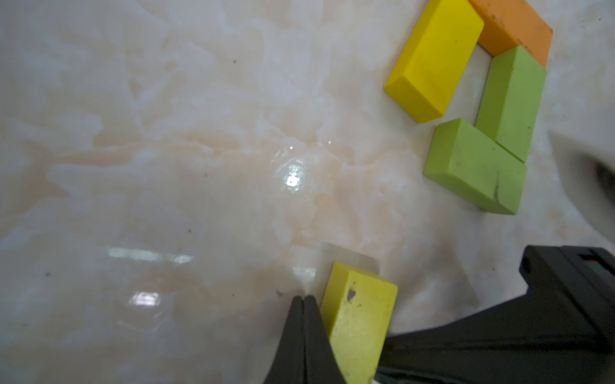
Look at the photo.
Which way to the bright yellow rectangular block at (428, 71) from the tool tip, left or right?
The bright yellow rectangular block at (428, 71) is positioned to the gripper's right.
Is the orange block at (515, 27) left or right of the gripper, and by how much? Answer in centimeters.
The left/right gap between the gripper fingers and the orange block at (515, 27) measures 12.4 cm right.
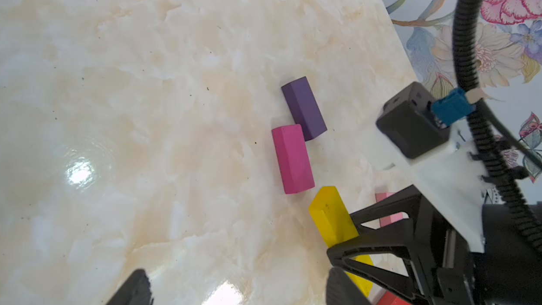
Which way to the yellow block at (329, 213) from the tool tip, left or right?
The yellow block at (329, 213) is positioned to the gripper's right.
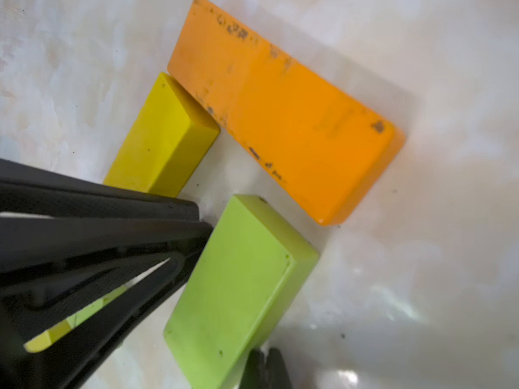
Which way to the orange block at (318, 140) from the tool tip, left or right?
The orange block at (318, 140) is positioned to the gripper's right.
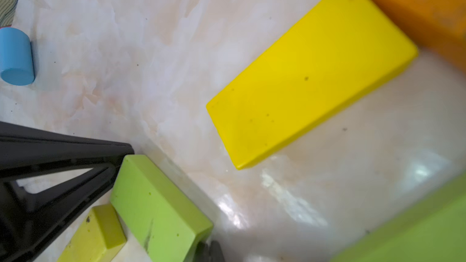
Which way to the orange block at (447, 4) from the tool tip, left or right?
The orange block at (447, 4) is positioned to the gripper's right.
